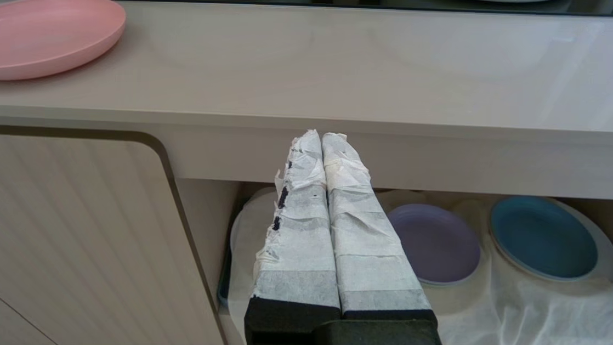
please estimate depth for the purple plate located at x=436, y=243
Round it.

Approx. 74 centimetres

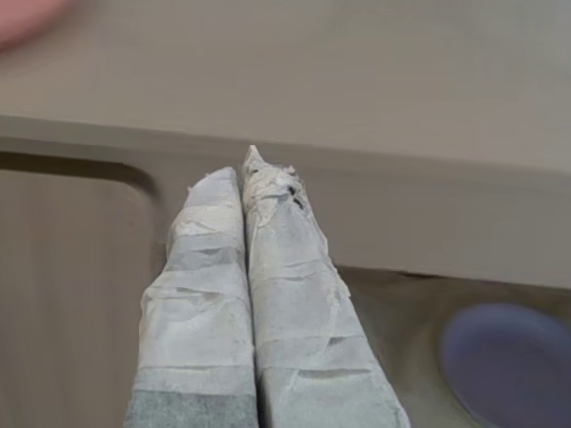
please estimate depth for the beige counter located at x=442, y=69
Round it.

Approx. 41 centimetres

